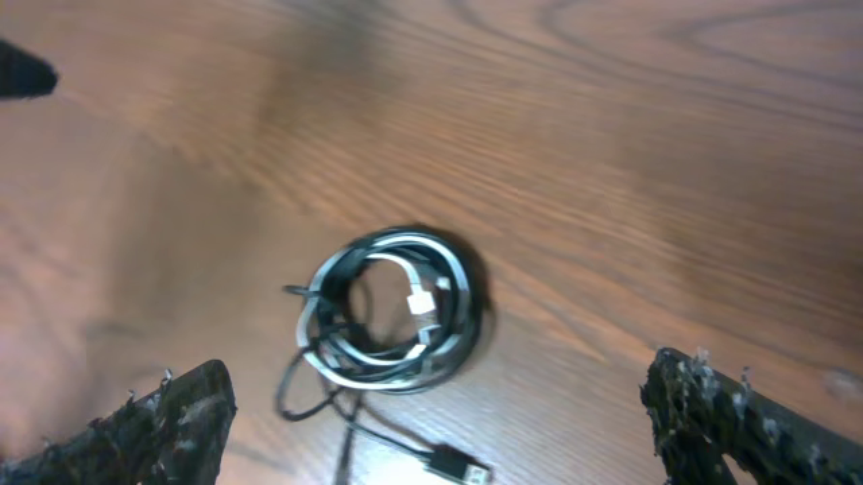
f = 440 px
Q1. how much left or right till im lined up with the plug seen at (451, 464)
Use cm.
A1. right 1.5

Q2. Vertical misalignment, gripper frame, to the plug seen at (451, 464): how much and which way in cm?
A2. down 18.2

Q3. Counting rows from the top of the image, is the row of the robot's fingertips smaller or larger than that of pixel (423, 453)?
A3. smaller

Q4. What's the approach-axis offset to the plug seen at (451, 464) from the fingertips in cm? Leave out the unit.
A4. 12.8

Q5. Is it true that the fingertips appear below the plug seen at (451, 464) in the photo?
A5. no

